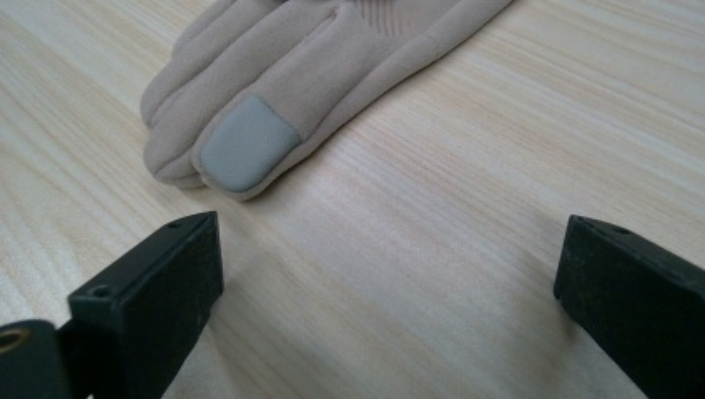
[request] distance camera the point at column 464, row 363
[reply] 9.2 centimetres
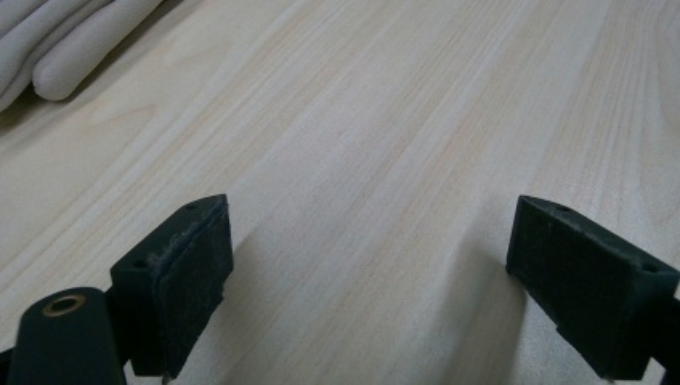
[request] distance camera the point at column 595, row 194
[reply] 11.7 centimetres
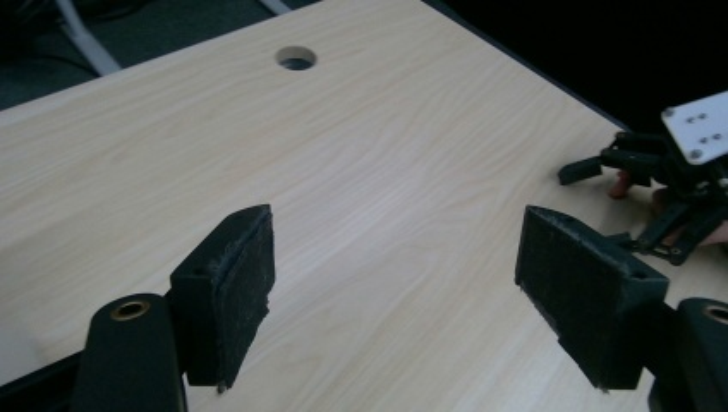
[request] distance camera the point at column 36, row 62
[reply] 128.0 centimetres
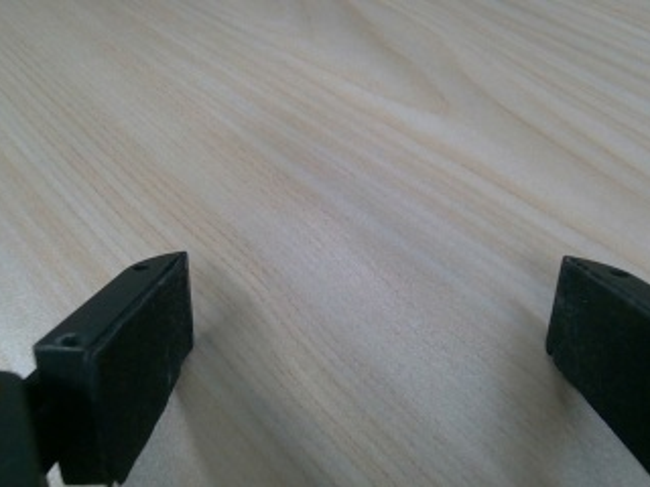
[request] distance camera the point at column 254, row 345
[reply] 10.4 centimetres
